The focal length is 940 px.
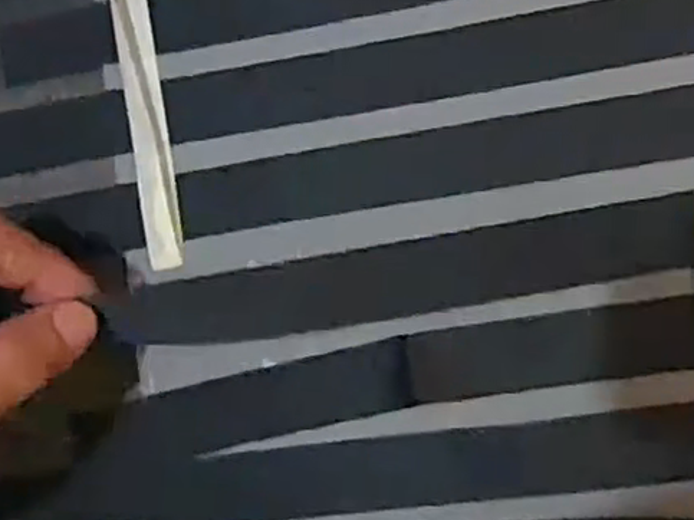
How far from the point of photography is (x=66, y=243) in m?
0.366

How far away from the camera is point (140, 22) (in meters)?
0.355

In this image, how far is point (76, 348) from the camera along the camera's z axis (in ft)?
0.988

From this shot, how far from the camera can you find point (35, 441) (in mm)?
366

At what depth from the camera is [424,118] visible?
356 millimetres
